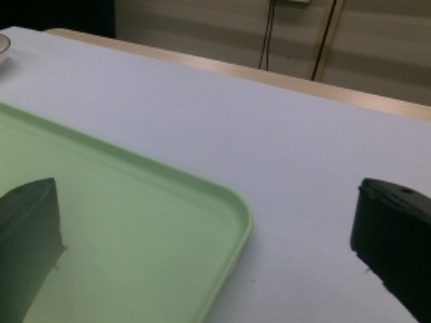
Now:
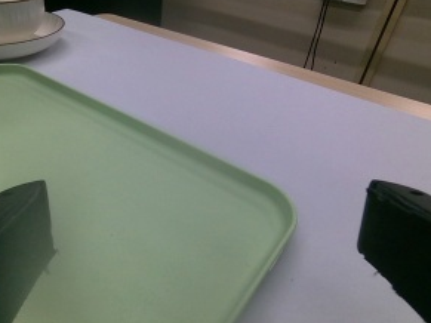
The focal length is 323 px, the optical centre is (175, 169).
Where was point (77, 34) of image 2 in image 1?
[26, 53]
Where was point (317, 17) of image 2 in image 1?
[266, 16]
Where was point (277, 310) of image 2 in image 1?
[241, 312]
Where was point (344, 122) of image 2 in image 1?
[294, 118]
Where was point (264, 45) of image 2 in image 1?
[219, 47]
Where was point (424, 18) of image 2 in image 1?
[362, 12]
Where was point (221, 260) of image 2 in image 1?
[183, 269]
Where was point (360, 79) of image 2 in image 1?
[313, 73]
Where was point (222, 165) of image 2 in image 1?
[179, 173]
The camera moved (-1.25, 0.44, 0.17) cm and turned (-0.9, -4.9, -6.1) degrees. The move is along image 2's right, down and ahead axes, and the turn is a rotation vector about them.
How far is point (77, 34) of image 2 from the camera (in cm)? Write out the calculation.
In image 1: (26, 53)
Lens distortion: small
Corrected for the turn = (26, 53) rotated by (0.9, 4.9, 6.1) degrees = (70, 38)
Parallax in x = 70 - 77 = -7 px, too small to triangulate
Estimated depth ≈ 51.5 cm
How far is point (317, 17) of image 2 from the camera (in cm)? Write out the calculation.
In image 1: (266, 16)
Lens distortion: small
Corrected for the turn = (266, 16) rotated by (0.9, 4.9, 6.1) degrees = (314, 17)
Parallax in x = 314 - 317 = -3 px, too small to triangulate
Estimated depth ≈ 129.6 cm
